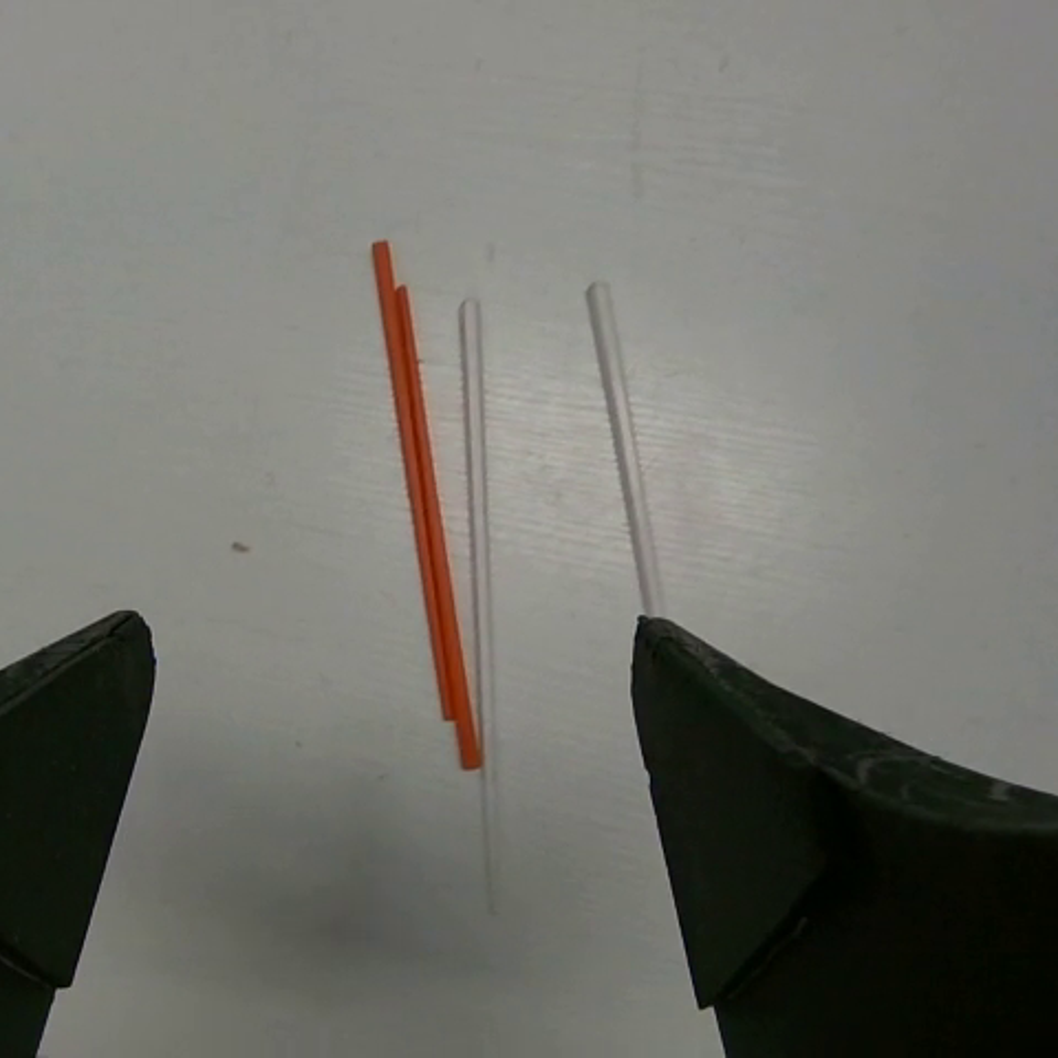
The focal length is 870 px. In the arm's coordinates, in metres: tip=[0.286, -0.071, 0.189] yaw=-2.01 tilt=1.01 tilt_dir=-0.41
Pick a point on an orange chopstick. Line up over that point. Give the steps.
Orange chopstick: pixel (468, 739)
Spot straight below the gripper: (428, 641)
Error right in the picture ~ 0.015 m
Error up in the picture ~ -0.036 m
Picture right, in the arm's axes = (cos(yaw), sin(yaw)) = (cos(-2.01), sin(-2.01)) = (-0.425, -0.905)
Picture up, in the arm's axes = (-sin(yaw), cos(yaw)) = (0.905, -0.425)
Move = error right * picture right + error up * picture up = 0.015 * (-0.425, -0.905) + (-0.036) * (0.905, -0.425) = (-0.039, 0.002) m
New position = tip + move = (0.286, -0.071) + (-0.039, 0.002) = (0.247, -0.069) m
Length of the move = sqrt((-0.039)**2 + 0.002**2) = 0.039 m
Lined up before moving (within 0.02 m)? 0.039 >= 0.02, so no
